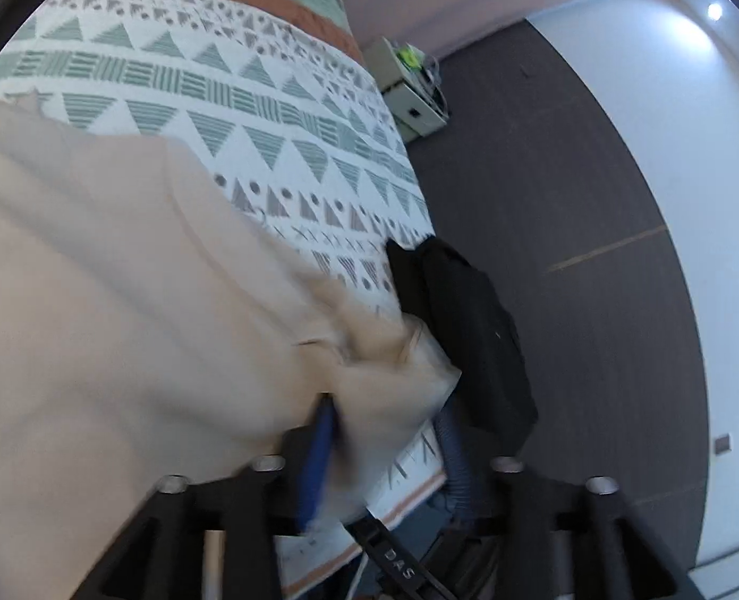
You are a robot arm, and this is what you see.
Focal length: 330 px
the point at (265, 384) distance to camera ... 8.5 in
3D dist the point at (178, 104) to the point at (265, 384) ... 13.3 in
more distant: the point at (373, 115) or the point at (164, 162) ... the point at (373, 115)
the point at (178, 104) depth beyond the point at (196, 292) ... 2.8 in
depth order the point at (278, 116) vs the point at (165, 260) - farther ... the point at (278, 116)
